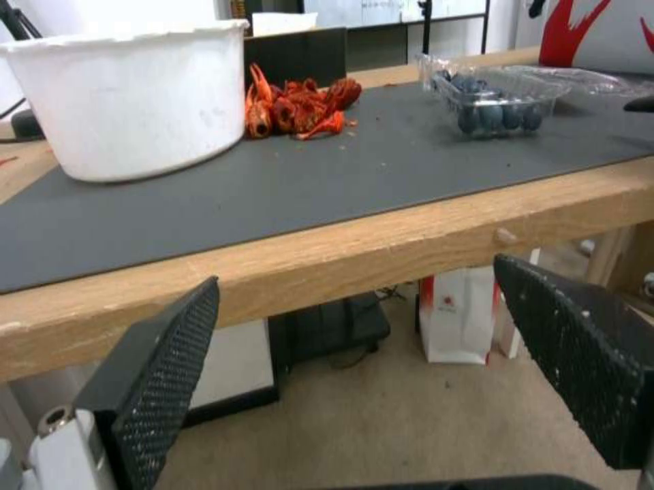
depth offset the surface at 586,127 relative to the surface at 102,418: 23.1 cm
shallower of the surface at 153,302 and the surface at 101,111: the surface at 153,302
the surface at 360,26 camera range: 243.7 cm
further back: the surface at 279,337 or the surface at 393,465: the surface at 279,337
